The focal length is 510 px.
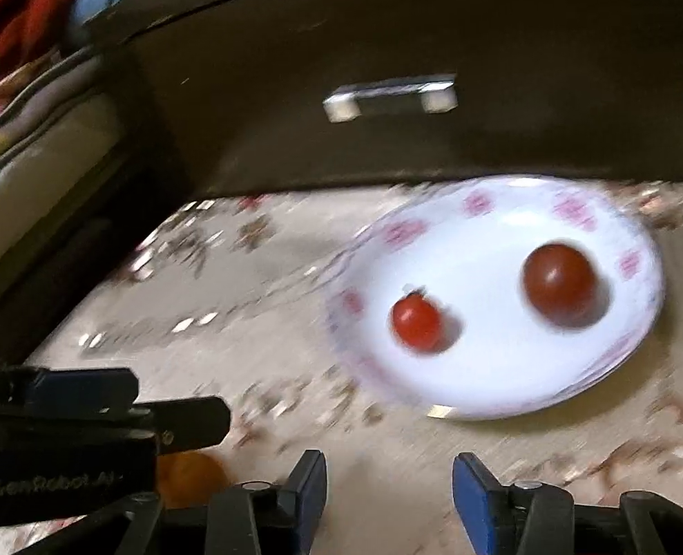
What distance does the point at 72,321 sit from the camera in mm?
400

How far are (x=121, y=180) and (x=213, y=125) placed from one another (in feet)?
0.434

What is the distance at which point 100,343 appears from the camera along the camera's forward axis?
1.232ft

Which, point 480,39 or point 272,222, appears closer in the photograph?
point 480,39

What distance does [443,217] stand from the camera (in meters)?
0.329

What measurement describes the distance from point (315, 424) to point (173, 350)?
13.6 centimetres

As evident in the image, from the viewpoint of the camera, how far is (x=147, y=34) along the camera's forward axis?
38.2 cm

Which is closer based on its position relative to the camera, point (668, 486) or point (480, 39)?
point (668, 486)

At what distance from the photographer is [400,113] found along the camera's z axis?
0.341 metres

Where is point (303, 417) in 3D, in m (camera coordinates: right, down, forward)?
(-0.021, 0.075, 0.270)

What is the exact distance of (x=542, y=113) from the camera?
31.5 cm

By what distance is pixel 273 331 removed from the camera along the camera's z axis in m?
0.330

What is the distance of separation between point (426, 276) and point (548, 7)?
0.189 meters

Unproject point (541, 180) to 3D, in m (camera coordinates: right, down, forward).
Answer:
(0.125, -0.064, 0.304)

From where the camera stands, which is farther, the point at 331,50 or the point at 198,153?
the point at 198,153

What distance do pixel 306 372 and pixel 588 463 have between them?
0.165 meters

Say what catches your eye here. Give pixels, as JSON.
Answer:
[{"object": "flowered plate", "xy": [497, 392]}]

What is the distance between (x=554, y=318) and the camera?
0.804 ft
